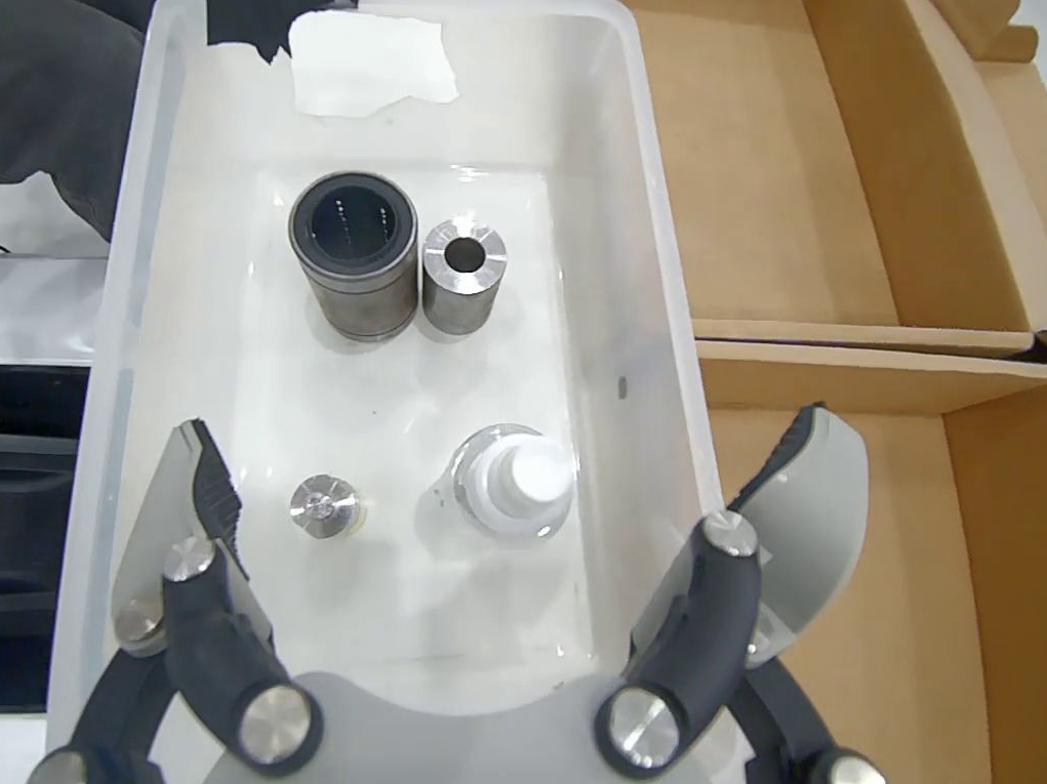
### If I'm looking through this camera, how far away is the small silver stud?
Roughly 0.189 m.

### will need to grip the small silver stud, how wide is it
I'd say 0.026 m.

